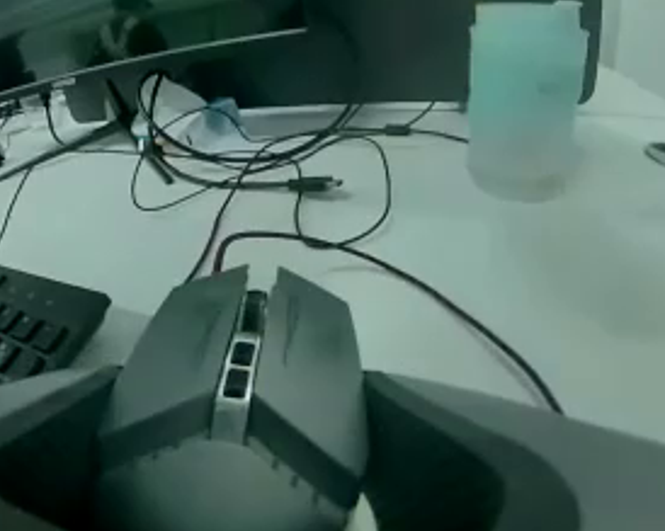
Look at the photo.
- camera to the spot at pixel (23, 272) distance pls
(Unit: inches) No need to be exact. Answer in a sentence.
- The camera's distance to the spot at pixel (23, 272) comes out to 7 in.
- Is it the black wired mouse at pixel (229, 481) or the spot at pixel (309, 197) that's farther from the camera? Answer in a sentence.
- Out of the black wired mouse at pixel (229, 481) and the spot at pixel (309, 197), the one further from the camera is the spot at pixel (309, 197).
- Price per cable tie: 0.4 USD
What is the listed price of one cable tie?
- 0.4 USD
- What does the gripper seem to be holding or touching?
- A computer mouse, it seems.
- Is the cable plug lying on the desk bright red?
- No, it's dark, nearly black.
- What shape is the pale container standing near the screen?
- Roughly cylindrical.
